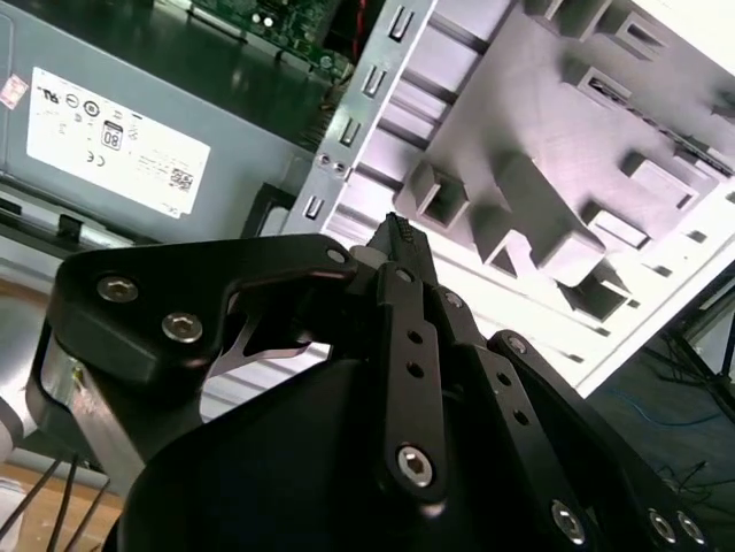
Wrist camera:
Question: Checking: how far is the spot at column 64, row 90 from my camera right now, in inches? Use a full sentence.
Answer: The depth of the spot at column 64, row 90 is 7.7 in.

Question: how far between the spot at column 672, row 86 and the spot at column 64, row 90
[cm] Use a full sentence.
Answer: Between the spot at column 672, row 86 and the spot at column 64, row 90, the distance is 37.5 cm.

